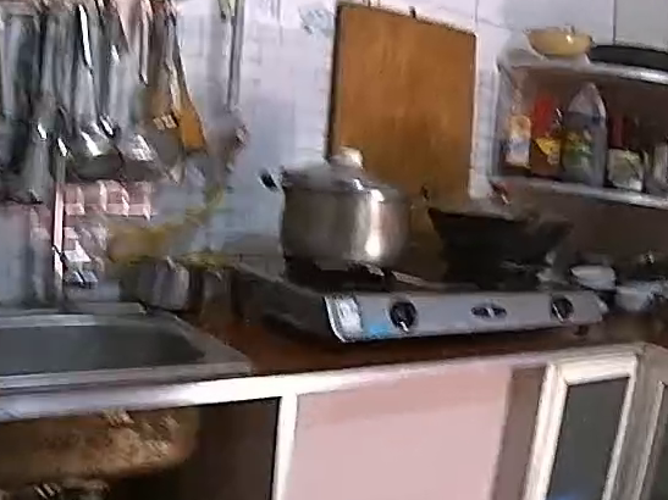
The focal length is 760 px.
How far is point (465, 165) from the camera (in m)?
1.855
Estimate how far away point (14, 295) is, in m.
1.390
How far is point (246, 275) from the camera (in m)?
1.413
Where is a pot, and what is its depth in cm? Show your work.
Location: (342, 217)
Endpoints: (280, 229), (408, 198)
Size in the image = sqrt((408 - 280)^2 + (229 - 198)^2) = 132 px
True size ≈ 23.6 cm
Distance = focal length * true size / size in the image = 760 * 23.6 / 132 = 135.9 cm
